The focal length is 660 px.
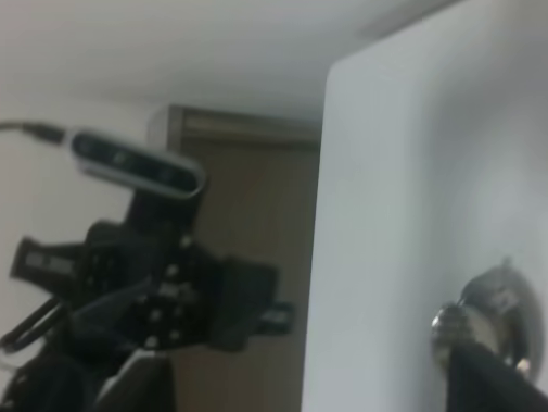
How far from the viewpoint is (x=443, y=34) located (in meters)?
0.58

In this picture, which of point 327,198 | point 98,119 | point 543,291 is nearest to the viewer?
point 543,291

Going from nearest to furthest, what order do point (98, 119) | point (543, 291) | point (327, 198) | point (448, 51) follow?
point (543, 291) → point (448, 51) → point (327, 198) → point (98, 119)

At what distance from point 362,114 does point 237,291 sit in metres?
0.36

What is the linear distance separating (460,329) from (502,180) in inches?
4.51

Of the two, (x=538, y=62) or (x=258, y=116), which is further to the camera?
(x=258, y=116)

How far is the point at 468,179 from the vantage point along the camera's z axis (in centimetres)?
52.8

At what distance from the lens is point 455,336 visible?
18.44 inches

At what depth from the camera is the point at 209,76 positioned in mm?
832

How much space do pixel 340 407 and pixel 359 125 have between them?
0.30 m

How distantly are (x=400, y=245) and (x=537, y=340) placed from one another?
18.9cm

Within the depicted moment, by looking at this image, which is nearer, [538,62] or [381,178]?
[538,62]

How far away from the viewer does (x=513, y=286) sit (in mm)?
468

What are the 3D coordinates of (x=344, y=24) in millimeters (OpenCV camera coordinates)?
(70, -181, 661)

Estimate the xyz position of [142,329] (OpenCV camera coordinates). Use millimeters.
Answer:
(-76, 72, 387)

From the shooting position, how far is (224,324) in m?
0.40

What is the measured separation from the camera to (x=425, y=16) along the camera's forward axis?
625mm

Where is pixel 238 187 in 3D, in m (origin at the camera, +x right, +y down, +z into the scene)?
(-0.053, -0.028, 0.986)

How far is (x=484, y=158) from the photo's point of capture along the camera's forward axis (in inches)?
20.12

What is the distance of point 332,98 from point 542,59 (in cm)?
32.8

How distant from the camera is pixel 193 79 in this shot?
0.85 meters

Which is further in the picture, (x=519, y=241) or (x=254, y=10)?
(x=254, y=10)

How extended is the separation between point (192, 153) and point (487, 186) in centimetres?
54.4
